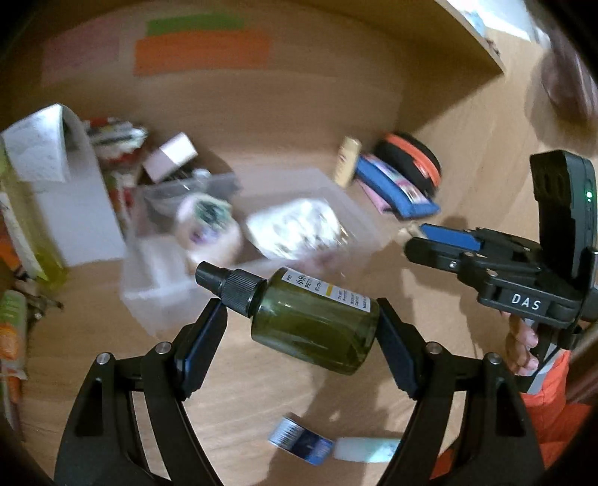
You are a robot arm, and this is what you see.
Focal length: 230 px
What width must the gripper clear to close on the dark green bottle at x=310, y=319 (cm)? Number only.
3.7
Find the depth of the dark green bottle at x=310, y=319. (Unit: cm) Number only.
9.2
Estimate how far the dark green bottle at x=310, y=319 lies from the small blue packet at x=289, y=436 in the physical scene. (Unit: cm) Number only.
13.1
